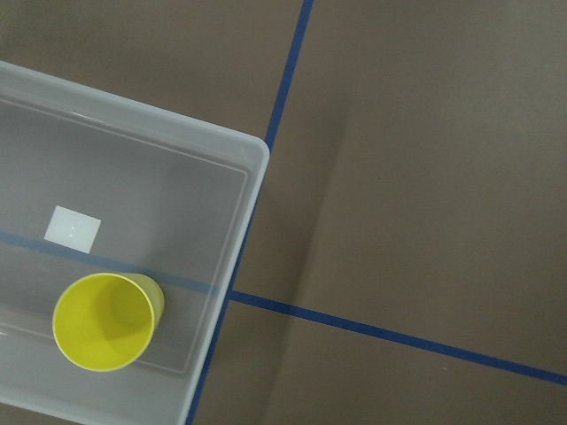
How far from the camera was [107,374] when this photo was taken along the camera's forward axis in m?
0.376

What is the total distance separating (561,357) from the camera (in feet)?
1.407

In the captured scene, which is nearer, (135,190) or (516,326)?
(135,190)

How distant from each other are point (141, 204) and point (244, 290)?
0.130 meters

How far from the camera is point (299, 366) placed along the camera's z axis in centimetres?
40.5

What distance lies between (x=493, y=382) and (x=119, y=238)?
402 millimetres

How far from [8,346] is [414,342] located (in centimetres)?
39.0

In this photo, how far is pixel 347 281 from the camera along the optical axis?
0.411m

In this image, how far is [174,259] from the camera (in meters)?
0.398

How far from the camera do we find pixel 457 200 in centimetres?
42.2

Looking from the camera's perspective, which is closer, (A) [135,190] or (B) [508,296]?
(A) [135,190]

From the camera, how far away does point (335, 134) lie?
16.28 inches

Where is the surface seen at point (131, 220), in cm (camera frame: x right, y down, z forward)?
(-14.6, 0.6, 39.6)

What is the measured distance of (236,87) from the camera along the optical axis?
1.334 feet

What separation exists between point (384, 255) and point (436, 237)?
0.056 meters

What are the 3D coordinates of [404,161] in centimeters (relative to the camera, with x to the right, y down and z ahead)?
(12.2, -5.4, 41.9)

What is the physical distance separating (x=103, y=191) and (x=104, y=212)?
20 mm

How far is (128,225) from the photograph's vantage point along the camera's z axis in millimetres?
395

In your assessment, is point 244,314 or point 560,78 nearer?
point 244,314

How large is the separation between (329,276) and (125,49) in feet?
0.979

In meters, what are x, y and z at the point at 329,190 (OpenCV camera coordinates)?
(0.045, -0.024, 0.411)
